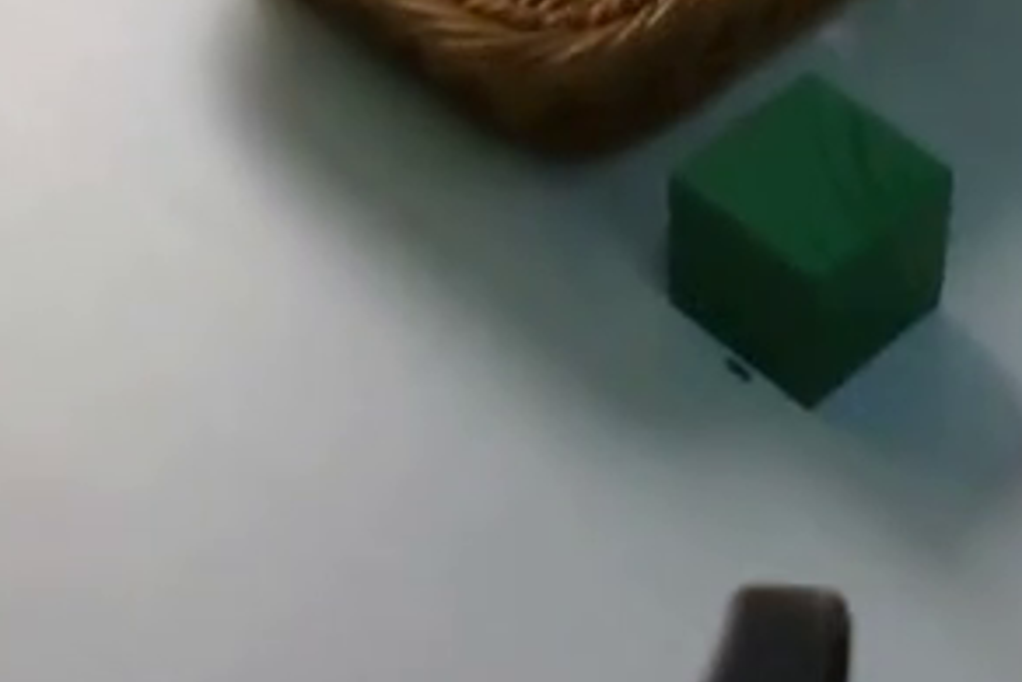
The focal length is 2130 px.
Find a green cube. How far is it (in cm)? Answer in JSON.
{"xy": [813, 211], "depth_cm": 50.0}
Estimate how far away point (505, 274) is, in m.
0.550
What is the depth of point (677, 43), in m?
0.555
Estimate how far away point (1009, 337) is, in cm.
54.4
